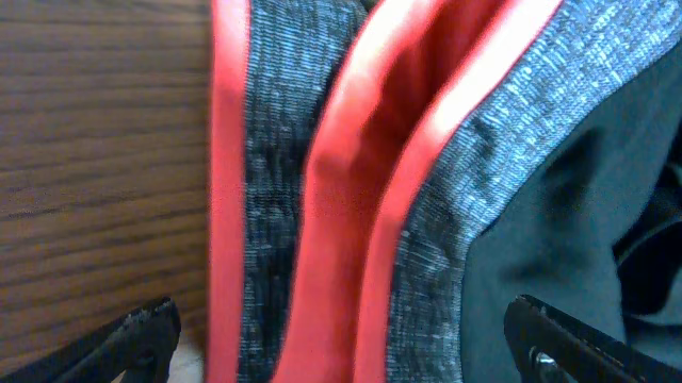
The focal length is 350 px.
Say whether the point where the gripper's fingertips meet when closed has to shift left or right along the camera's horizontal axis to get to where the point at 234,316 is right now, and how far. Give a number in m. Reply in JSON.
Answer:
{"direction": "left", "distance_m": 0.031}

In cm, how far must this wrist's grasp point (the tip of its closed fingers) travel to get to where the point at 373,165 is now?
4.3

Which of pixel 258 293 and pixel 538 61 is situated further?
pixel 258 293

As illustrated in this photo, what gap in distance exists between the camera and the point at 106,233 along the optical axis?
94 mm

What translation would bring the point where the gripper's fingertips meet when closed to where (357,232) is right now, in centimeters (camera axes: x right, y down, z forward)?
(0.5, -2.2, 0.1)

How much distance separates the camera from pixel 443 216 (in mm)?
105

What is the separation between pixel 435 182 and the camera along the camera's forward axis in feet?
0.322

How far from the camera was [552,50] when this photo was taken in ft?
0.270

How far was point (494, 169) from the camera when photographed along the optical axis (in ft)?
0.328

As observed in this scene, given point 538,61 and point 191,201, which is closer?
point 538,61

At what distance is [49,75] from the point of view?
0.091 metres

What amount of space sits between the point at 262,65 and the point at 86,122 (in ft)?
0.166

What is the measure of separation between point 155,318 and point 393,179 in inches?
2.71

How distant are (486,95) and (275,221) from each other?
2.72 inches

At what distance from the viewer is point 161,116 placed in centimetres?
10.2

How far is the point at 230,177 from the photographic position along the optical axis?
4.04 inches

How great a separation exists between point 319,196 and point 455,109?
42mm

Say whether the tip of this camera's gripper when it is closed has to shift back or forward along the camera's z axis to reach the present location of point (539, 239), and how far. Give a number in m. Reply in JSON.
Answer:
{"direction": "forward", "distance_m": 0.036}

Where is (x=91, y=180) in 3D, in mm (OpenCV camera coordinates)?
(-69, -3, 94)

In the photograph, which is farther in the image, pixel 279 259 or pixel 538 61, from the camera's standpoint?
pixel 279 259

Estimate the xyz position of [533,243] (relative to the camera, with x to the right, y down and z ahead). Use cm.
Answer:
(7.2, 2.0, 13.1)

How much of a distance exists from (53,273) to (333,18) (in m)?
0.106

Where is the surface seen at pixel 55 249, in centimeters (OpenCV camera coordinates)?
(-7.5, 1.5, 9.0)

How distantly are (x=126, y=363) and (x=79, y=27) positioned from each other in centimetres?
8.9

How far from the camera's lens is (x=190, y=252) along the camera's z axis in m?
0.103
